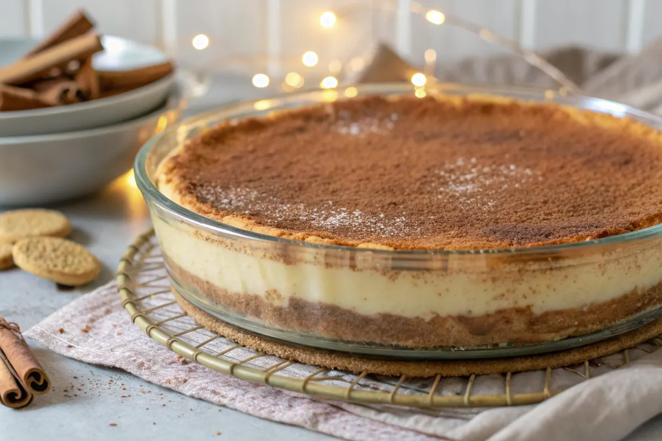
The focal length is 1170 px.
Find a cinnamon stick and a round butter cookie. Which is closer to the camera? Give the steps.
Cinnamon stick: at (133, 76), depth: about 84.2 cm
Round butter cookie: at (55, 259), depth: about 71.0 cm
Comparison: 71.0 < 84.2
Closer: round butter cookie
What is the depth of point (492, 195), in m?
0.68
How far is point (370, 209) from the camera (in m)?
0.66
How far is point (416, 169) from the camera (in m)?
0.73
